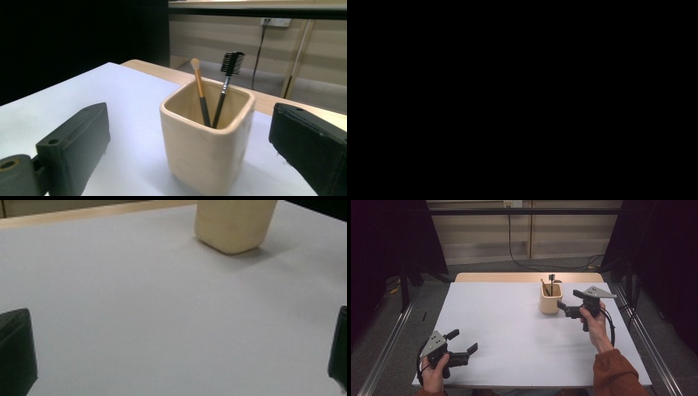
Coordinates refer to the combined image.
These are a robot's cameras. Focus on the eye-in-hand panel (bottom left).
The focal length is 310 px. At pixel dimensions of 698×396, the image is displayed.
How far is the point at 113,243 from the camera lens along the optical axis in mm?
407

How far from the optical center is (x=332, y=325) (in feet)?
1.042

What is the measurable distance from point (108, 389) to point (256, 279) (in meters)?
0.236

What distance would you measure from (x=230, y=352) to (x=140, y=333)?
0.077 meters

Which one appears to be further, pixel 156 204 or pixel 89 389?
pixel 156 204

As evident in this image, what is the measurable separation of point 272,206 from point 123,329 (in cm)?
26.5

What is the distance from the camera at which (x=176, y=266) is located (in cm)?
37.7

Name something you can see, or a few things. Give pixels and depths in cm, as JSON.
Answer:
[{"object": "cup", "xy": [237, 203], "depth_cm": 38.0}]

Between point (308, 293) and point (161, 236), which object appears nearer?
point (308, 293)

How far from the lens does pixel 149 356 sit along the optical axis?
242 mm

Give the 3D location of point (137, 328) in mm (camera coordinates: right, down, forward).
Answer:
(-31, 26, 269)

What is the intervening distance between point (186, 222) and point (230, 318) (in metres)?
0.254

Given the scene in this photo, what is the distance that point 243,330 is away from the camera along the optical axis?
0.289 metres

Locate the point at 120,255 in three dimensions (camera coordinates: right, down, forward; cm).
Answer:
(-6.6, -5.3, 38.1)

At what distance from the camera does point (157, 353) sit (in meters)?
0.247

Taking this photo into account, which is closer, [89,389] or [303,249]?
[89,389]

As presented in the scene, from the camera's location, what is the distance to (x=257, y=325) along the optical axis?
0.981 feet

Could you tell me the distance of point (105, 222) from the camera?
46.3 centimetres
